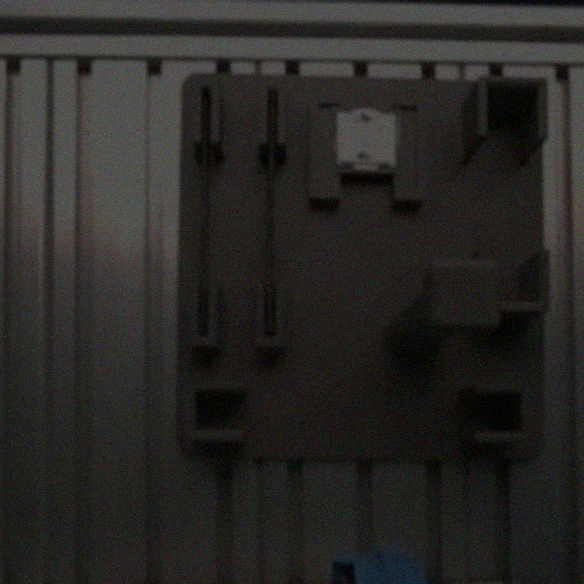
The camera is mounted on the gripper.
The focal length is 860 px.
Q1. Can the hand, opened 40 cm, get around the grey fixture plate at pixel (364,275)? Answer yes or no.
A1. yes

